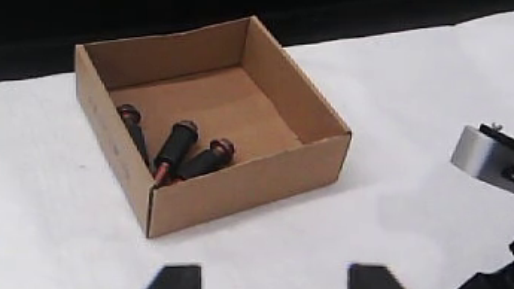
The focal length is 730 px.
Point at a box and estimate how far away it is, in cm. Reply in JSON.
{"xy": [239, 175], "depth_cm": 46.7}
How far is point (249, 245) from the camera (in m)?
0.477
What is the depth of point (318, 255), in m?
0.480
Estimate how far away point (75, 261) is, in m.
0.447
